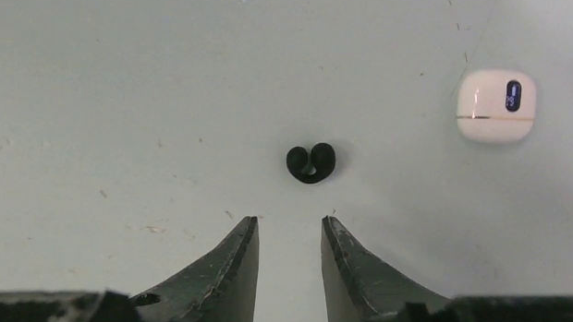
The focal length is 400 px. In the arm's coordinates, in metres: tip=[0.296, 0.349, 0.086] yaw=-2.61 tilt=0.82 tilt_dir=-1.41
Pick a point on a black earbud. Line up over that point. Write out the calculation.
Black earbud: pixel (321, 161)
Where the gripper would land: (242, 195)
Error right in the image ≈ 0.041 m
Error up in the image ≈ 0.018 m
Image right, in the arm's axes = (cos(yaw), sin(yaw)) = (cos(-2.61), sin(-2.61)) = (-0.862, -0.507)
Image up, in the arm's axes = (-sin(yaw), cos(yaw)) = (0.507, -0.862)
Move = error right · image right + error up · image up = 0.041 · (-0.862, -0.507) + 0.018 · (0.507, -0.862) = (-0.026, -0.036) m
Goal = tip + move = (0.296, 0.349) + (-0.026, -0.036) = (0.270, 0.313) m
Length of the move = √((-0.026)² + (-0.036)²) = 0.044 m
Lined up already (within 0.02 m)? 0.044 ≥ 0.02, so no
